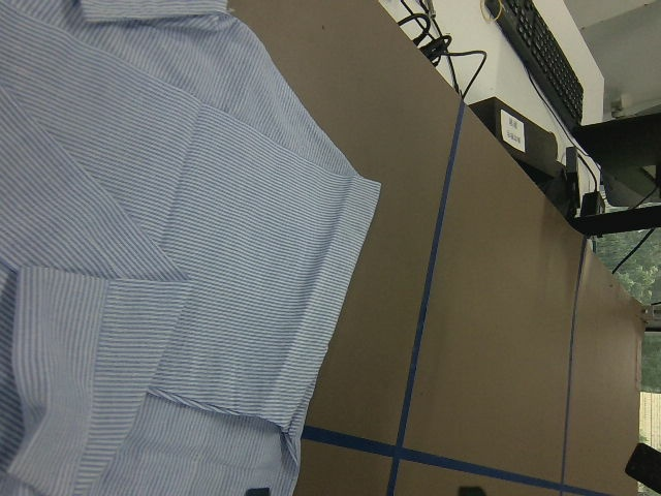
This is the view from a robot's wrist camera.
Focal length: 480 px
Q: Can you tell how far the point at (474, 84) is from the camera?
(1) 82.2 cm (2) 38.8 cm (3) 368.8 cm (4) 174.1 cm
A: (1) 82.2 cm
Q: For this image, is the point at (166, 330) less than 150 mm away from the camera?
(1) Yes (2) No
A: (2) No
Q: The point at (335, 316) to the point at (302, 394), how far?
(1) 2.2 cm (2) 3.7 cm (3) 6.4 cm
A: (3) 6.4 cm
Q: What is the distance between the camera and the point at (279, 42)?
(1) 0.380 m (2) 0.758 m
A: (1) 0.380 m
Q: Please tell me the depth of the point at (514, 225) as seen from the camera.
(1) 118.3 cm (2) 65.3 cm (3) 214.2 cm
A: (2) 65.3 cm
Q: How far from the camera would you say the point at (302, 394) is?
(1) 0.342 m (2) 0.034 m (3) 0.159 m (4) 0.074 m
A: (1) 0.342 m
